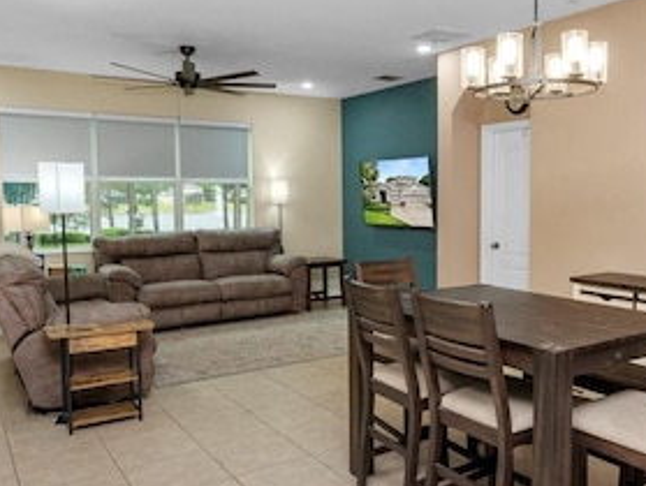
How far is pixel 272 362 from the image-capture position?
204 inches

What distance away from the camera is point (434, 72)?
6525 millimetres

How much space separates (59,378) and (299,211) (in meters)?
4.65

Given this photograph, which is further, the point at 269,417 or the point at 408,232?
the point at 408,232

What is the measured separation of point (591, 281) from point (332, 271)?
5.06 metres

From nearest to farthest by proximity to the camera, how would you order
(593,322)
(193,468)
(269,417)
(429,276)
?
(593,322) → (193,468) → (269,417) → (429,276)

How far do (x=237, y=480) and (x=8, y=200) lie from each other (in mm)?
4958

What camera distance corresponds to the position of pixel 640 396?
7.20 feet

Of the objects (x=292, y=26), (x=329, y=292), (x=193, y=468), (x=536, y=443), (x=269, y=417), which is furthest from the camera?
(x=329, y=292)

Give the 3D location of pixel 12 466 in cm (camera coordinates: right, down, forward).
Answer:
(-151, 112, 347)

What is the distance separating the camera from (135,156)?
755cm

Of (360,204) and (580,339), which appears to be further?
(360,204)

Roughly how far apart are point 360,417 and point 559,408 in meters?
1.27

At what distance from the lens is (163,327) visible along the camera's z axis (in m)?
6.71

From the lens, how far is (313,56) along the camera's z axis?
6.00m

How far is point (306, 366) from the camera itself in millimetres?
5016

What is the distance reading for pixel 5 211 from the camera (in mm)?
6277

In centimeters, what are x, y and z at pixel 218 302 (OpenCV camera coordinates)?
(-103, 62, 692)

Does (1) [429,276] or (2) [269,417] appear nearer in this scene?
(2) [269,417]

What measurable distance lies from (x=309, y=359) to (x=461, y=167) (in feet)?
6.94

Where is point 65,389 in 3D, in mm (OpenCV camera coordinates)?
(-1425, 843, 3922)

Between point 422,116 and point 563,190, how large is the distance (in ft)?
9.08

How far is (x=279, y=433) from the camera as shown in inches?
144
